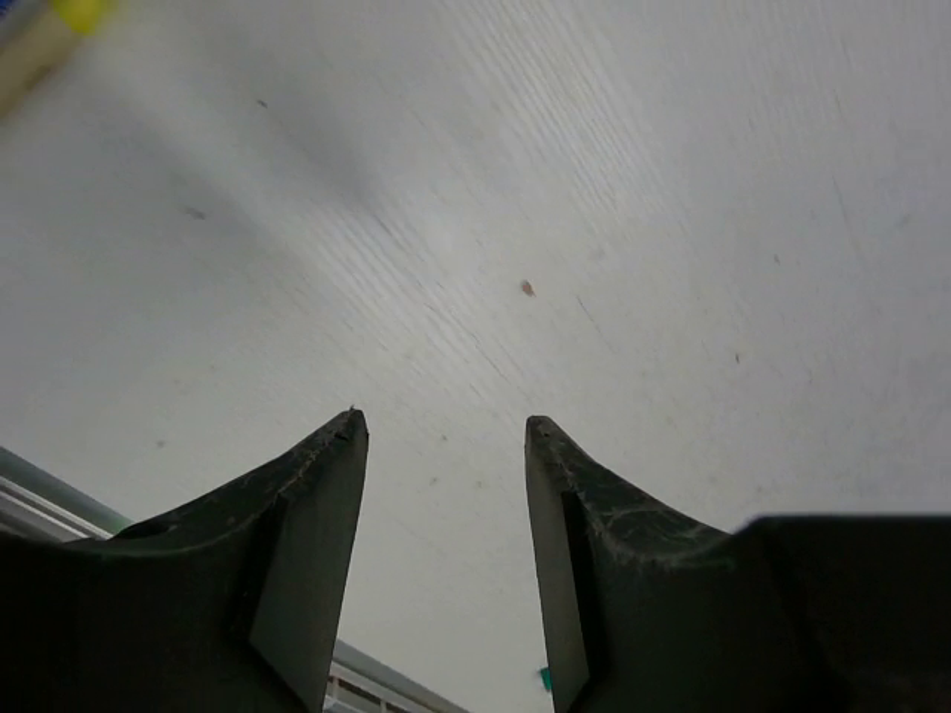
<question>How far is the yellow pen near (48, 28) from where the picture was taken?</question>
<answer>0.153 meters</answer>
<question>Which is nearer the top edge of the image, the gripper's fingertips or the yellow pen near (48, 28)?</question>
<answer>The yellow pen near (48, 28)</answer>
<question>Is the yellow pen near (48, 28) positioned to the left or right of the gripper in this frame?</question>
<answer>Left</answer>
